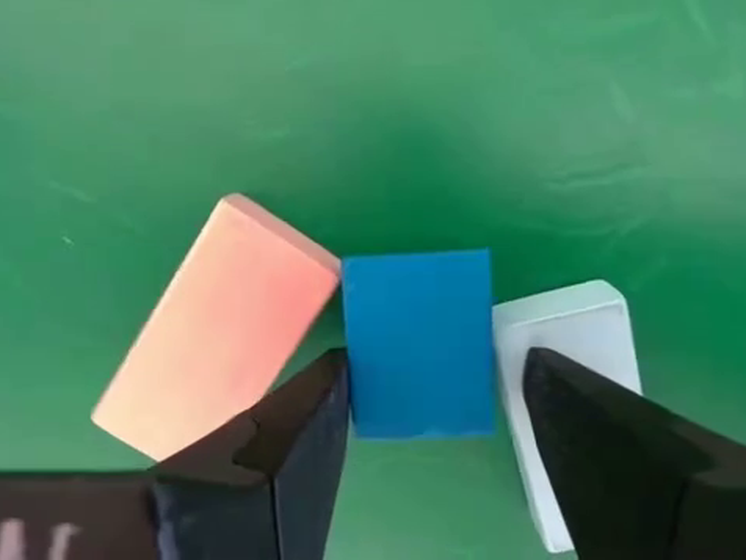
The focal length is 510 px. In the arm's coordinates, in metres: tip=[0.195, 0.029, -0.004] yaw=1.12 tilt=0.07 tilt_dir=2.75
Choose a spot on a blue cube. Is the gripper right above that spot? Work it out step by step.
Blue cube: pixel (419, 298)
Going straight down, the gripper lands at: (436, 369)
Error right in the image ≈ -0.005 m
Error up in the image ≈ 0.019 m
Image right, in the arm's axes = (cos(yaw), sin(yaw)) = (cos(1.12), sin(1.12)) = (0.436, 0.900)
Image up, in the arm's axes = (-sin(yaw), cos(yaw)) = (-0.900, 0.436)
Move = error right × image right + error up × image up = -0.005 × (0.436, 0.900) + 0.019 × (-0.900, 0.436) = (-0.019, 0.004) m
New position = tip + move = (0.195, 0.029) + (-0.019, 0.004) = (0.176, 0.033) m
Distance to move = √((-0.019)² + 0.004²) = 0.019 m
Lined up (within 0.02 m)? 0.019 < 0.02, so yes
